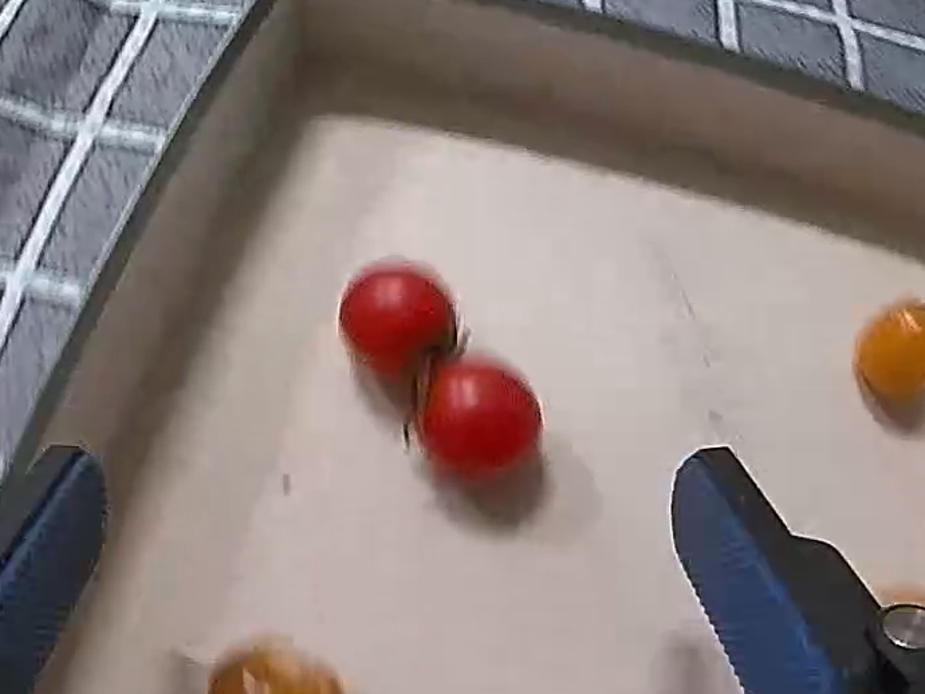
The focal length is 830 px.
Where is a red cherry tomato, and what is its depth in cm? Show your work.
Pixel: (397, 311)
Edges: (344, 339), (446, 291)
Size in the image = sqrt((446 - 344)^2 + (339 - 291)^2) = 113 px
Physical size: about 2.1 cm
Distance = focal length * physical size / size in the image = 830 * 2.1 / 113 = 15.4 cm
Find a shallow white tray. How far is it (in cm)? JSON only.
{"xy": [673, 232], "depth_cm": 17.8}
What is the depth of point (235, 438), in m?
0.16
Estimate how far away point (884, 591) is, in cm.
13.7
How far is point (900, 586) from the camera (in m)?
0.14
